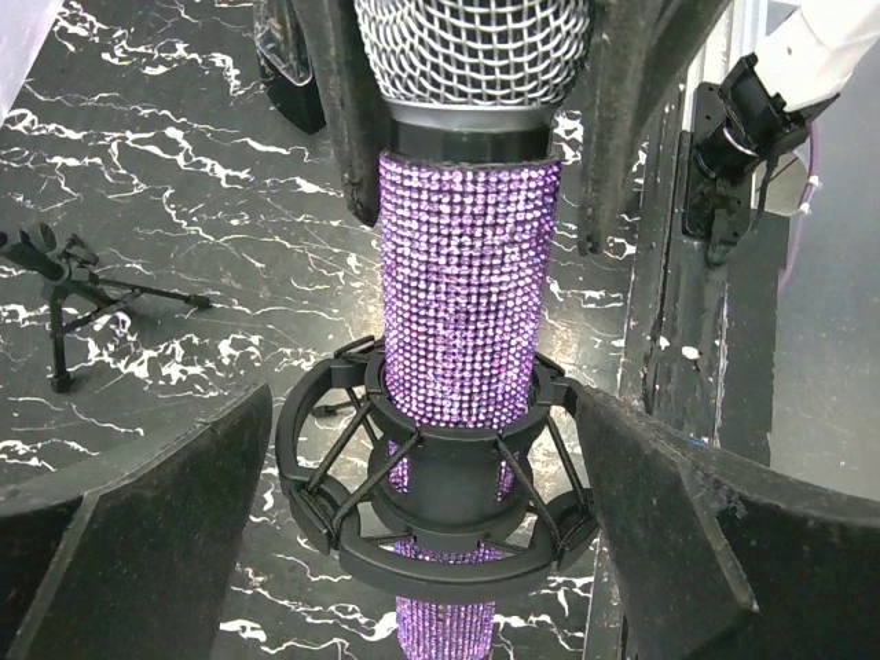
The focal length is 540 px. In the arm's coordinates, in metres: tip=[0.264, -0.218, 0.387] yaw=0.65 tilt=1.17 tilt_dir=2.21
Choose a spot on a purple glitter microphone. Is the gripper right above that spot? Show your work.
Purple glitter microphone: pixel (461, 275)
Spot straight below the gripper: (423, 400)
Offset right in the picture ~ 0.007 m
Offset up in the picture ~ 0.019 m
Picture right, in the arm's axes = (cos(yaw), sin(yaw)) = (cos(0.65), sin(0.65)) = (0.796, 0.605)
Picture up, in the arm's axes = (-sin(yaw), cos(yaw)) = (-0.605, 0.796)
Move = offset right * picture right + offset up * picture up = 0.007 * (0.796, 0.605) + 0.019 * (-0.605, 0.796) = (-0.006, 0.019) m
New position = tip + move = (0.264, -0.218) + (-0.006, 0.019) = (0.258, -0.199) m
Distance to move = sqrt((-0.006)**2 + 0.019**2) = 0.01992 m
Lined up (within 0.02 m)? 0.01992 < 0.02, so yes
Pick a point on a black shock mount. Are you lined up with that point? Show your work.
Black shock mount: pixel (426, 574)
Spot straight below the gripper: (423, 400)
Offset right in the picture ~ 0.001 m
Offset up in the picture ~ -0.043 m
Picture right, in the arm's axes = (cos(yaw), sin(yaw)) = (cos(0.65), sin(0.65)) = (0.796, 0.605)
Picture up, in the arm's axes = (-sin(yaw), cos(yaw)) = (-0.605, 0.796)
Move = offset right * picture right + offset up * picture up = 0.001 * (0.796, 0.605) + (-0.043) * (-0.605, 0.796) = (0.027, -0.034) m
New position = tip + move = (0.264, -0.218) + (0.027, -0.034) = (0.291, -0.252) m
Distance to move = sqrt(0.027**2 + (-0.034)**2) = 0.043 m
Lined up (within 0.02 m)? 0.043 >= 0.02, so no
